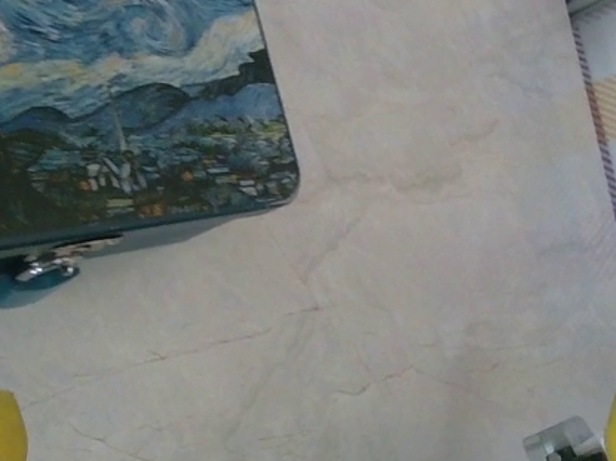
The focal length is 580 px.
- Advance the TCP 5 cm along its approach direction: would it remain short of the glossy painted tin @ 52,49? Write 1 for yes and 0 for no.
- 1
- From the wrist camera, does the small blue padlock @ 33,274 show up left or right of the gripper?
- I'm going with left.
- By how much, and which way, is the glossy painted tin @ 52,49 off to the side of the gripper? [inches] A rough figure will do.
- Roughly 3 in to the left.
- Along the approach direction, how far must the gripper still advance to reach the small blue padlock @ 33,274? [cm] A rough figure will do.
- It's 9 cm.
